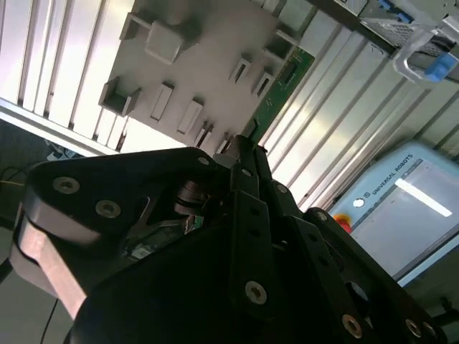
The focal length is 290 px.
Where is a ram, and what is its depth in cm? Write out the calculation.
Position in the image: (283, 87)
Opposite edges: (249, 136), (306, 52)
Span in the image = sqrt((306 - 249)^2 + (136 - 52)^2) = 102 px
True span ≈ 5.7 cm
Distance from the camera = focal length * true span / span in the image = 290 * 5.7 / 102 = 16.2 cm
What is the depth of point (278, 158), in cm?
45.8
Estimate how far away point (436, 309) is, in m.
2.001
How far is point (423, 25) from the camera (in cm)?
22.3
